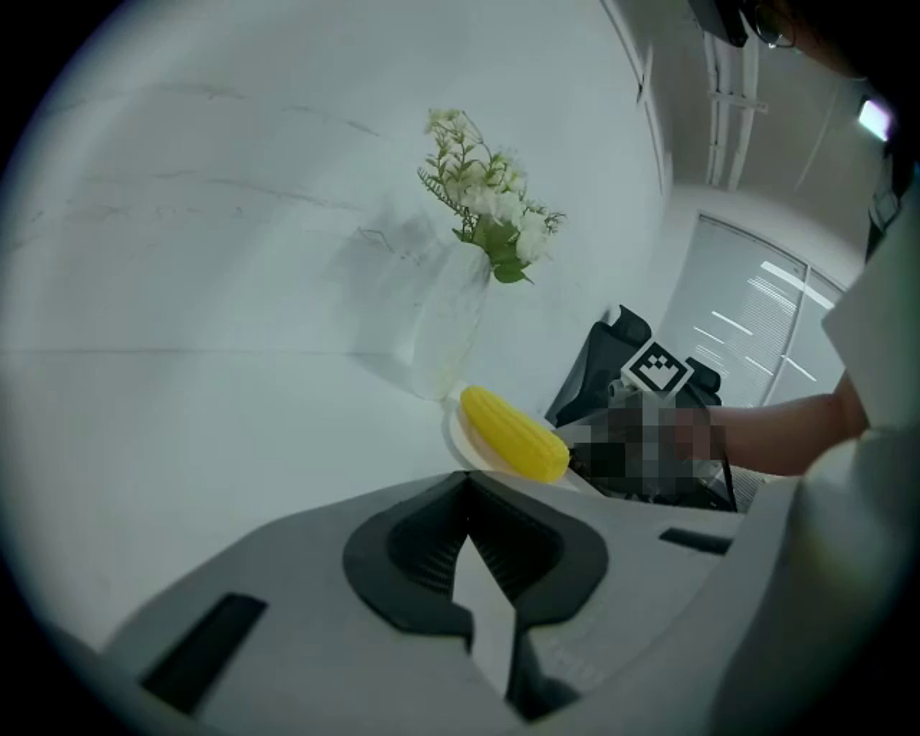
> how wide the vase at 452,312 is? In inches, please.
Approx. 2.8 in.
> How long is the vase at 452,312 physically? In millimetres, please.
Approx. 202 mm.
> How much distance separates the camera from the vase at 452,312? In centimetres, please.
Approx. 25.1 cm.
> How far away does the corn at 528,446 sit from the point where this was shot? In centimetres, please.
Approx. 20.6 cm.
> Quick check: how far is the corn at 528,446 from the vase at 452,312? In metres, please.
Approx. 0.170 m.
